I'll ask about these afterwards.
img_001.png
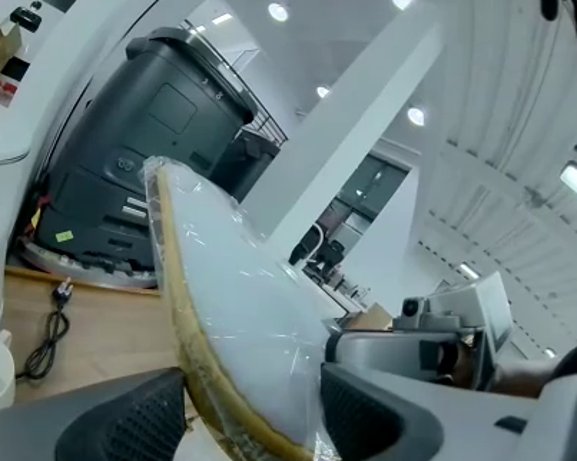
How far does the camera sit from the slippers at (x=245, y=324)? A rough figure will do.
Roughly 9 cm.
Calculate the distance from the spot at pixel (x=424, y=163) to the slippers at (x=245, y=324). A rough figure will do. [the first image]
Roughly 322 cm.
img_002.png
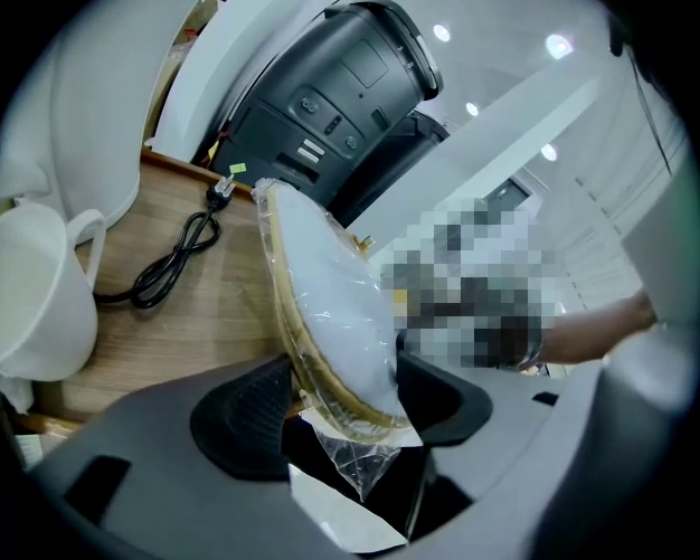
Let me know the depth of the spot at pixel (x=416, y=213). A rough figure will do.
Roughly 63 cm.
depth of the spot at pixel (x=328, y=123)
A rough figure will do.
Roughly 48 cm.
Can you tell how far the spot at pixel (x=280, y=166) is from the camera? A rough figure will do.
Roughly 56 cm.
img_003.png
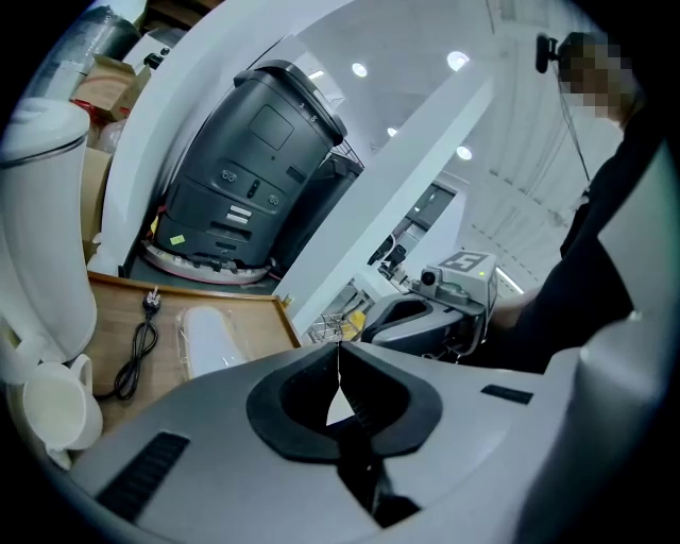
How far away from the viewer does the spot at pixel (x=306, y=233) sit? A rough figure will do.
Roughly 106 cm.
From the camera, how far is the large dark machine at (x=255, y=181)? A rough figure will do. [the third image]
Roughly 58 cm.
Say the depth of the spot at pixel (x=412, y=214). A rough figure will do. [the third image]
Roughly 584 cm.
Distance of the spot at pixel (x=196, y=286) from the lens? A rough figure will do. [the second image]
Roughly 12 cm.
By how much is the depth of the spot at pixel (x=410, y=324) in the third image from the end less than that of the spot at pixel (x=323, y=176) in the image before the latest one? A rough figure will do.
49 cm.
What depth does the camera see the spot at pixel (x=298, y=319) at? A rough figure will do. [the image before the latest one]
Roughly 9 cm.
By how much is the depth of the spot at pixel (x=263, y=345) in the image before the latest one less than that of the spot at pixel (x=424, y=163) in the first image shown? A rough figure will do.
247 cm.
